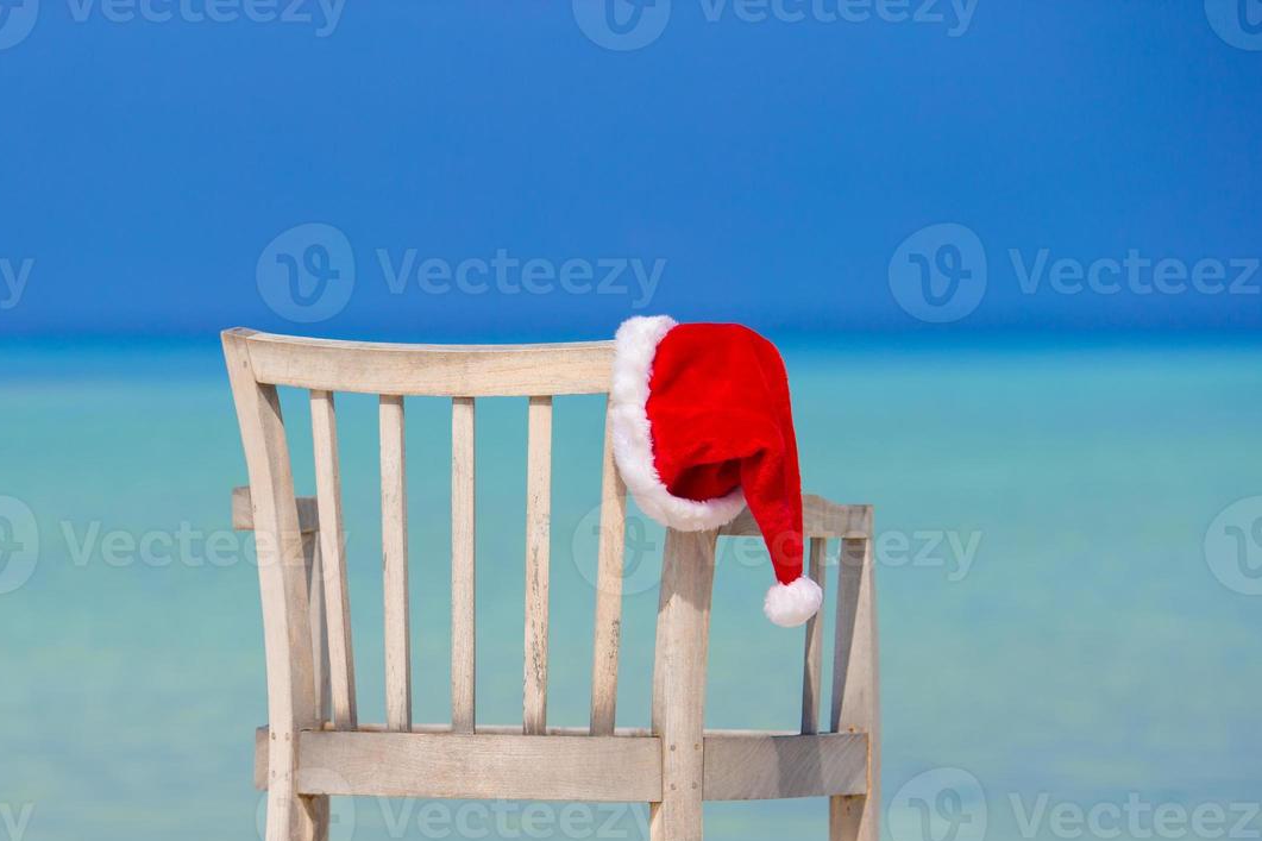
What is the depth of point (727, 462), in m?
7.56
